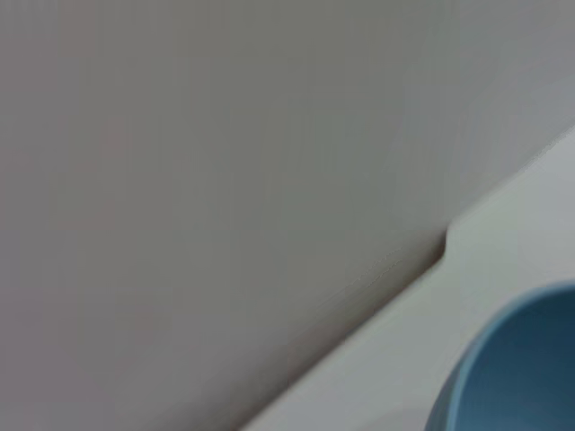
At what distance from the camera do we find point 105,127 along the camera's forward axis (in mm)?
242

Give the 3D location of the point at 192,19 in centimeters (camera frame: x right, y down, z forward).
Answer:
(-4.0, -8.9, 24.8)

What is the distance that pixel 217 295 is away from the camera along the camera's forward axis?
344 mm

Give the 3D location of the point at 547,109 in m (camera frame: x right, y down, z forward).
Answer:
(0.280, -0.115, 0.582)

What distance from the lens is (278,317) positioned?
40.0 cm

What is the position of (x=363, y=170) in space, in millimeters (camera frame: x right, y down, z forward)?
(59, -35, 395)

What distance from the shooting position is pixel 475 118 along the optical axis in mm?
480

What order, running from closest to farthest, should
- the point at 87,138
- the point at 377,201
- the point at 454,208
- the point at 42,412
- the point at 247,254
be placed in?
the point at 87,138 < the point at 42,412 < the point at 247,254 < the point at 377,201 < the point at 454,208

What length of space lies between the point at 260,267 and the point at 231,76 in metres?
0.13

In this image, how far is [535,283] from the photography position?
0.46 meters

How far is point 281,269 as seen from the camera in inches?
14.90

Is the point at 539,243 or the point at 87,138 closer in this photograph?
the point at 87,138

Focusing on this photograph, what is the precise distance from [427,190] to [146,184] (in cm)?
28.1

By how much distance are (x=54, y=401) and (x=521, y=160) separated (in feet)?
1.66

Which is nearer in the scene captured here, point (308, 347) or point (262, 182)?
point (262, 182)

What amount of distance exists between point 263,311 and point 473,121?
25.1 cm

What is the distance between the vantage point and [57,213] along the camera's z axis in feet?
0.80

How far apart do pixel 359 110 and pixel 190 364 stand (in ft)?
0.65

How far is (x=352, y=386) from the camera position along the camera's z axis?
15.47 inches

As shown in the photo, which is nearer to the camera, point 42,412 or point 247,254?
point 42,412

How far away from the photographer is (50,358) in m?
0.28

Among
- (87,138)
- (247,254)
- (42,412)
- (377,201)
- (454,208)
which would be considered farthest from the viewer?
(454,208)

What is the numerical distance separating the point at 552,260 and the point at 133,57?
15.47 inches
